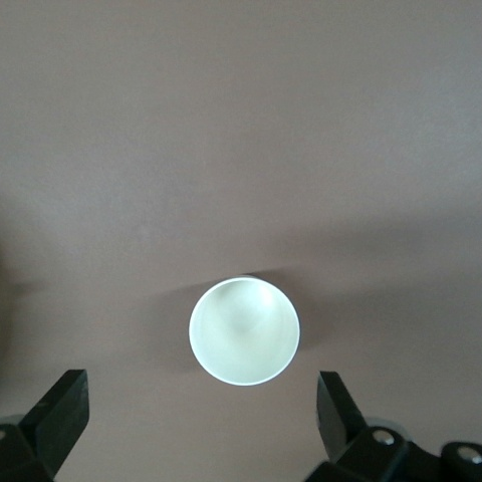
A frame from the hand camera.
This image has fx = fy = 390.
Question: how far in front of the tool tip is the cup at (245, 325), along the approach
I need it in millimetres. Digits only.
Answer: 177

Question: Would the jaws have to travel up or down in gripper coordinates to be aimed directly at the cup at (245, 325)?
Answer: down

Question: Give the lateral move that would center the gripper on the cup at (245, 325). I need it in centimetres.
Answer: right: 2.6

